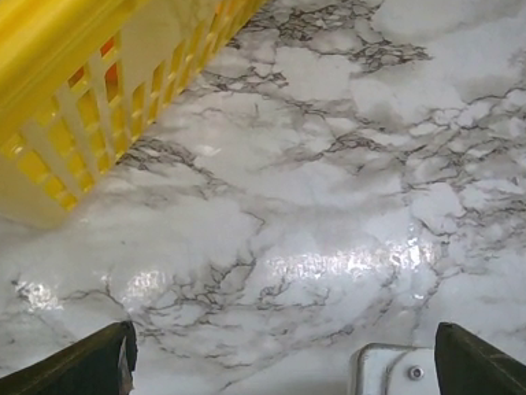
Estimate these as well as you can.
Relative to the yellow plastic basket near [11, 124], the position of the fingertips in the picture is lower.
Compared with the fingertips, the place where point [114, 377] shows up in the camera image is lower.
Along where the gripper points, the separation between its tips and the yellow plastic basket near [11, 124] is 23 millimeters.
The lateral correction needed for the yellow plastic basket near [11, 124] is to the left.
